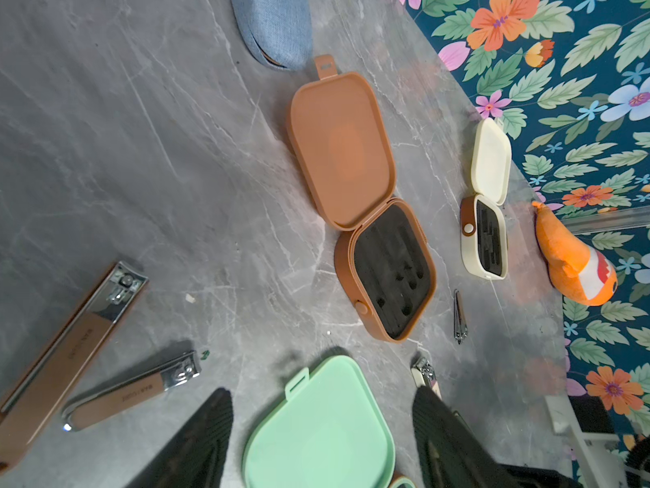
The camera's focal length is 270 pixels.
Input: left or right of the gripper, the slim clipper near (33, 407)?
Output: Left, no doubt.
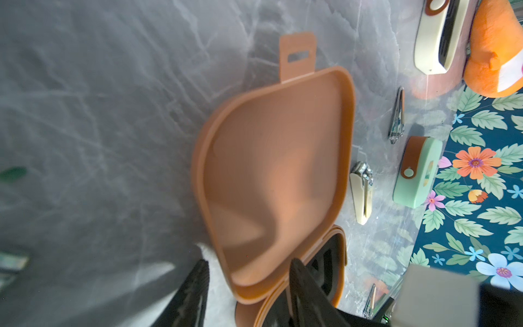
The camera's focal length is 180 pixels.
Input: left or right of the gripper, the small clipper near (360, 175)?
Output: Right, no doubt.
